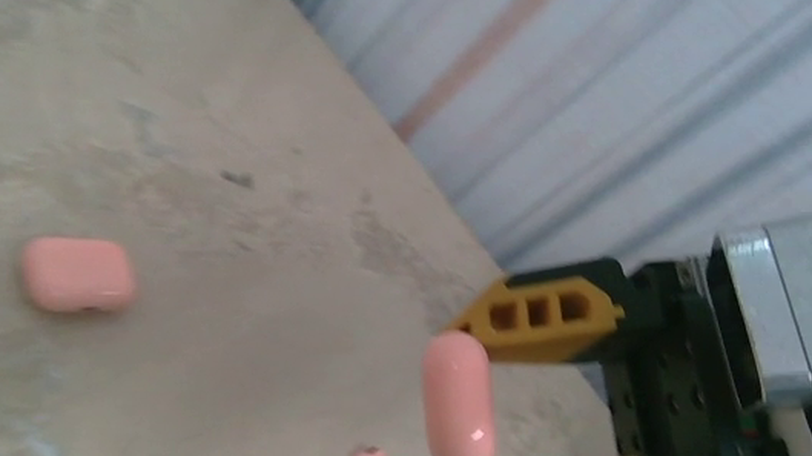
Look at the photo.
[request] How far back from the lens is the pink case at pixel x=71, y=274? Round it. Write numbers in words.
[reply] thirty-two centimetres
[request] Am I right that the pink case at pixel x=71, y=274 is wider than 9 centimetres? Yes or no?
[reply] no
